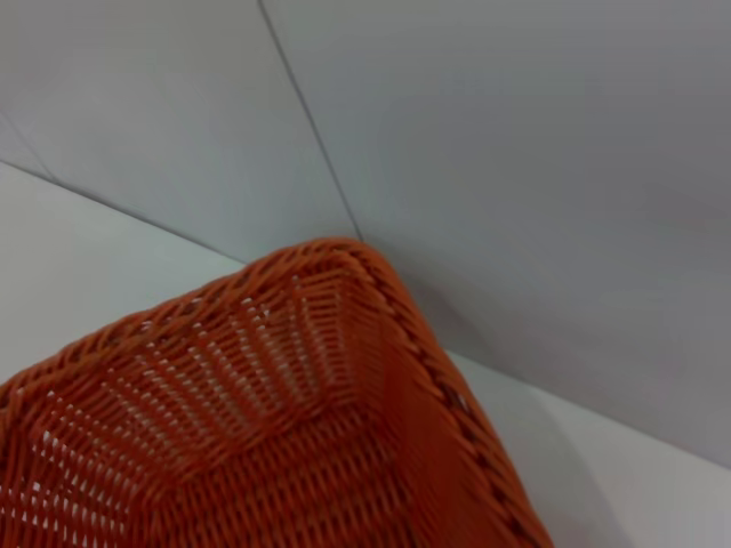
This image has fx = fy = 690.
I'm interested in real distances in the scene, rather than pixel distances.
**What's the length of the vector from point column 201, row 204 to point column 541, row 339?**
approximately 0.249 m

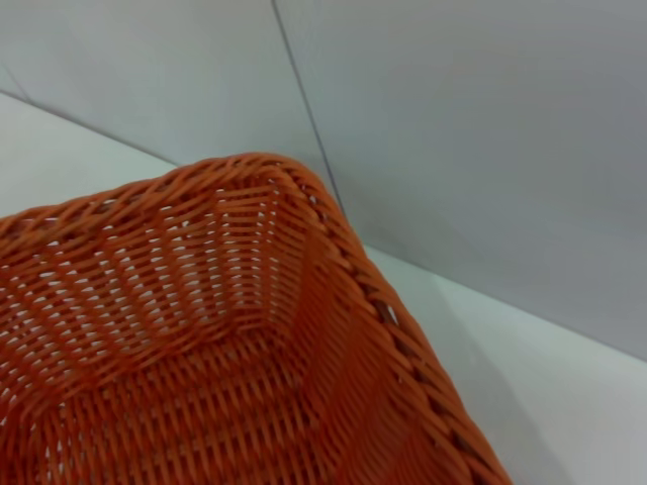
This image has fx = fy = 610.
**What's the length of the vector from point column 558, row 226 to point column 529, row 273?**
approximately 0.040 m

